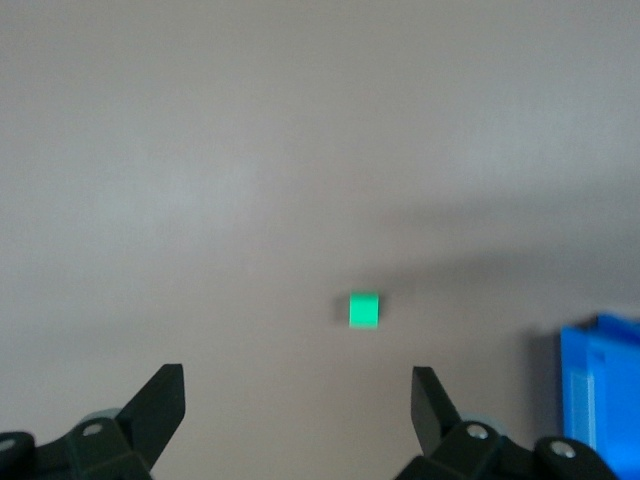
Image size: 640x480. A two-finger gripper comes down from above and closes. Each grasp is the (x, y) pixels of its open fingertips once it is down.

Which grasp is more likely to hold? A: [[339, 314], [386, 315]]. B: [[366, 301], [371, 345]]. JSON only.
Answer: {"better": "A", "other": "finger_hits_object"}

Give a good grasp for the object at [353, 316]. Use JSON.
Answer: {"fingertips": [[342, 308], [383, 309]]}

